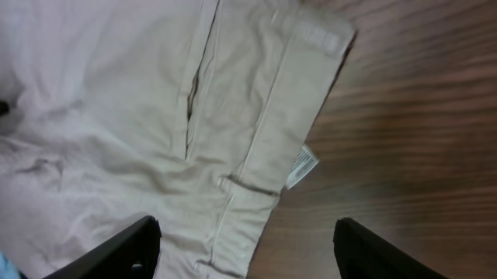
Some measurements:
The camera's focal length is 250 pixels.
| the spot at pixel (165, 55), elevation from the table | 0 cm. |
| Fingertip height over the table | 12 cm. |
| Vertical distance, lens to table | 20 cm. |
